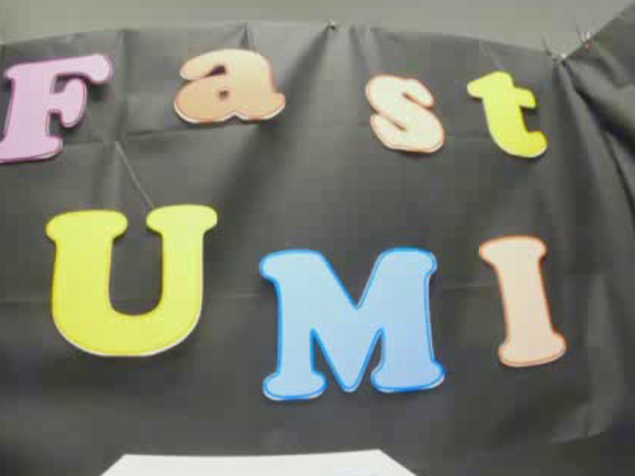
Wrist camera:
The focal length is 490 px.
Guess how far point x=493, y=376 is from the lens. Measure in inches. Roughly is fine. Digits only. 37
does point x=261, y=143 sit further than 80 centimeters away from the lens Yes
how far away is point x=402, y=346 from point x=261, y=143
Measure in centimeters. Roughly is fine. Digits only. 58
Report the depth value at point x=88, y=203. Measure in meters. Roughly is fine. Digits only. 0.94
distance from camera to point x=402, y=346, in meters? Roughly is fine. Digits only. 0.95
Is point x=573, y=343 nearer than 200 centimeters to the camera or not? Yes
